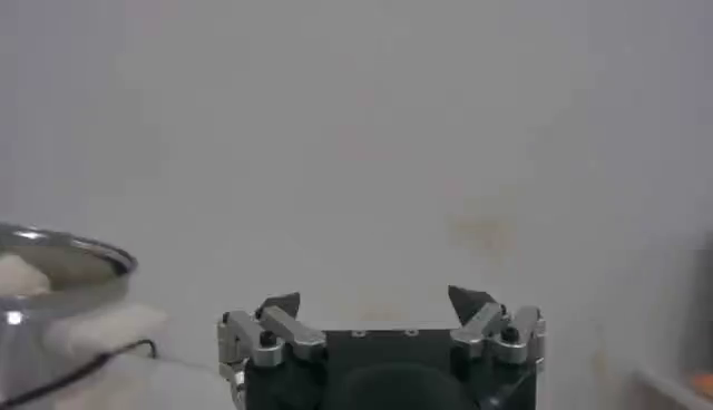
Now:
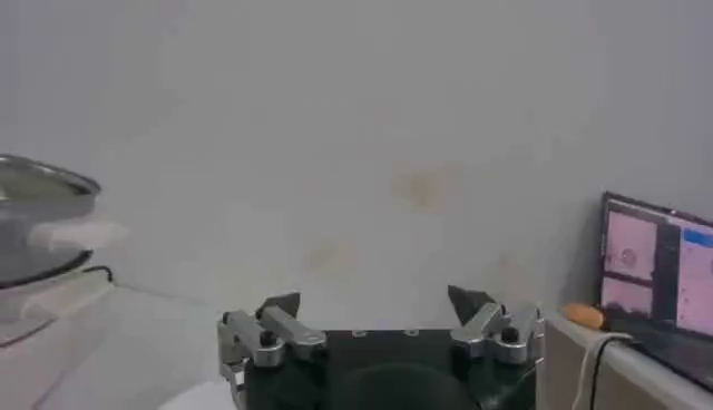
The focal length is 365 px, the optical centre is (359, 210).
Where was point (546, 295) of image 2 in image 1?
[657, 363]
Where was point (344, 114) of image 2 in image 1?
[396, 161]
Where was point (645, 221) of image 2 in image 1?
out of view
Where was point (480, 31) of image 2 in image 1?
[542, 60]
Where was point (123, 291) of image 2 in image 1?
[167, 366]
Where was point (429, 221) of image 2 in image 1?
[501, 275]
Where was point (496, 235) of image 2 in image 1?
[584, 289]
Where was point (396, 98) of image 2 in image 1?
[452, 140]
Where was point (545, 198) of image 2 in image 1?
[641, 242]
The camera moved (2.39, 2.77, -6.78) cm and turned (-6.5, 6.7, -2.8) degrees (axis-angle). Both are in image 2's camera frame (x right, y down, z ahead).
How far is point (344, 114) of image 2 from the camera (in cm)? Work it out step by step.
Match in image 1: (396, 161)
Lens distortion: small
Corrected for the turn = (396, 161) rotated by (6.5, -6.7, 2.8) degrees = (357, 119)
Disparity in x = 357 - 344 = 13 px
Pixels from centre = 357 - 359 = -2 px
Depth = (focal length · move right - pixels from centre · move ahead) / disparity = (365 · 2.39 - (-2) · (-6.78)) / 13 = (872.35 - 13.56) / 13 = 858.79 / 13 = 66.1 cm
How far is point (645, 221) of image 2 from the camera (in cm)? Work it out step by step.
Match in image 1: out of view, so can't triangulate
Depth ≈ 71.7 cm
